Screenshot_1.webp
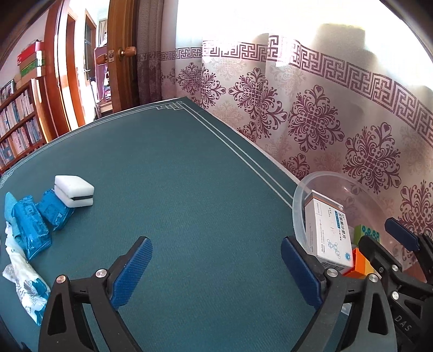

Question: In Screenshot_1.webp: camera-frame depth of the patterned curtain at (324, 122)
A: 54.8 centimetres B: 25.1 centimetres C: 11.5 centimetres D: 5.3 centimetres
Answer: B

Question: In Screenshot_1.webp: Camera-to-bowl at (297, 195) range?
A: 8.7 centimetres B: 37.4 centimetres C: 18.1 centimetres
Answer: C

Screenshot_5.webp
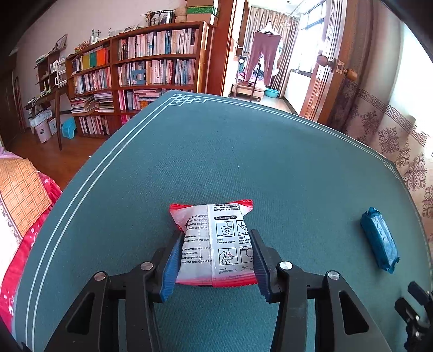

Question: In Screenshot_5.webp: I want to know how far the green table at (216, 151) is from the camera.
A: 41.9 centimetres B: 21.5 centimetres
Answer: B

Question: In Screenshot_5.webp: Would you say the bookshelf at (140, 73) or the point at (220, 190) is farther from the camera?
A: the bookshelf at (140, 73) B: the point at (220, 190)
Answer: A

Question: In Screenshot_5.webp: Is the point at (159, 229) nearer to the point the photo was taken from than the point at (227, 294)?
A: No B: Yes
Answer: A

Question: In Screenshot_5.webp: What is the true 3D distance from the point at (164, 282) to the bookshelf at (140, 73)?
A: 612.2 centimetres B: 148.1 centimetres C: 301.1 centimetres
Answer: B

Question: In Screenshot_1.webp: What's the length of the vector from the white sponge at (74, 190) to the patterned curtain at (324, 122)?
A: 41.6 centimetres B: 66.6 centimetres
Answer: A

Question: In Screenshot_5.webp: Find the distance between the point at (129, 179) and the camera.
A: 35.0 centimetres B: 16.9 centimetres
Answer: B

